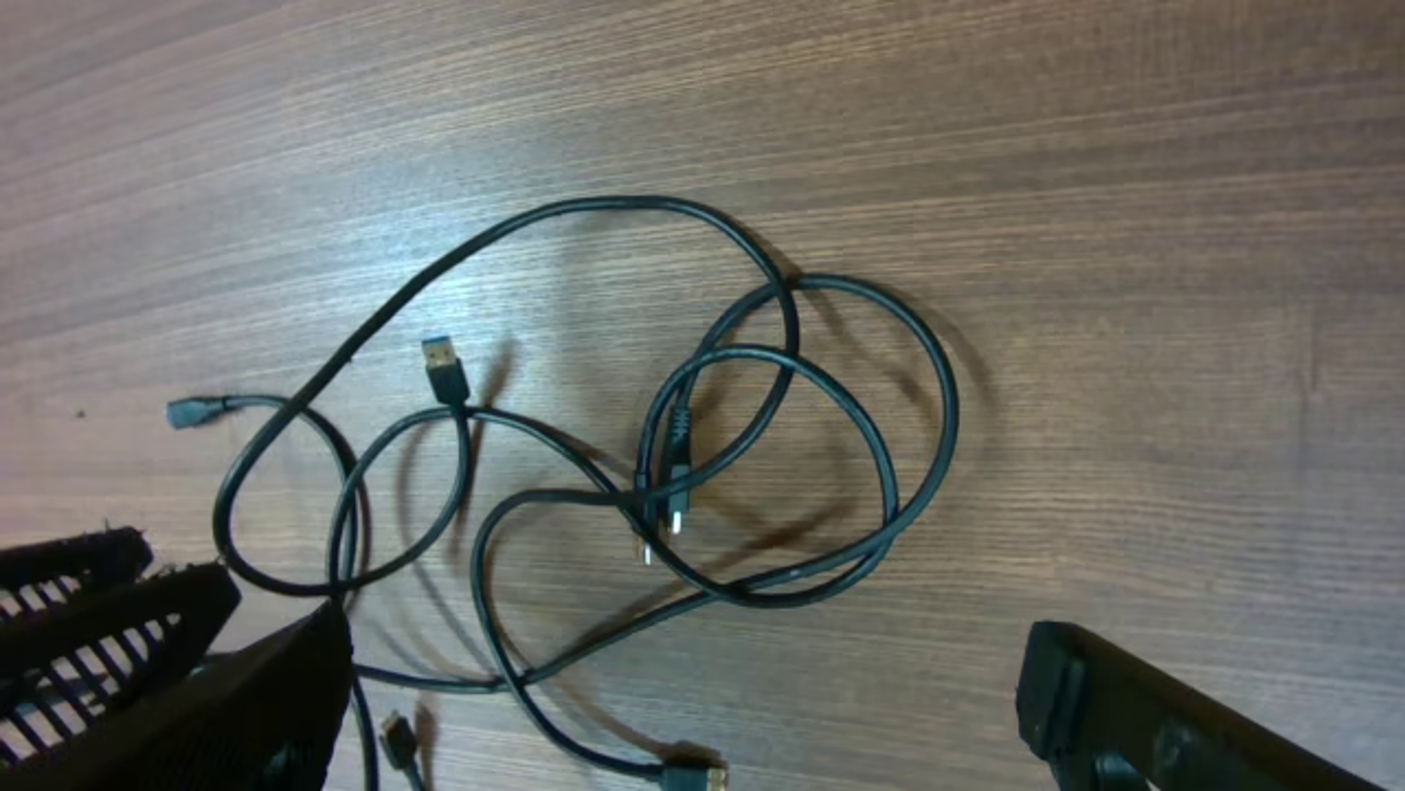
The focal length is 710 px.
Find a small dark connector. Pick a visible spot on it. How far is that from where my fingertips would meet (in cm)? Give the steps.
Where the fingertips would meet: pixel (693, 655), depth ≈ 9.5 cm
Small dark connector: pixel (442, 361), depth ≈ 34.0 cm
Ahead = object depth - fingertip depth = 34.0 - 9.5 = 24.5 cm
Right of the fingertips ≈ -12.1 cm
Down from the fingertips ≈ -5.0 cm
Straight-line distance = sqrt(ahead^2 + right^2 + down^2) = sqrt(24.5^2 + (-12.1)^2 + (-5.0)^2) = 27.8 cm
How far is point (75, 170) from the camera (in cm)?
41.2
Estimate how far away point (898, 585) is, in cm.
28.2
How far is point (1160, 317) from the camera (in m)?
0.250
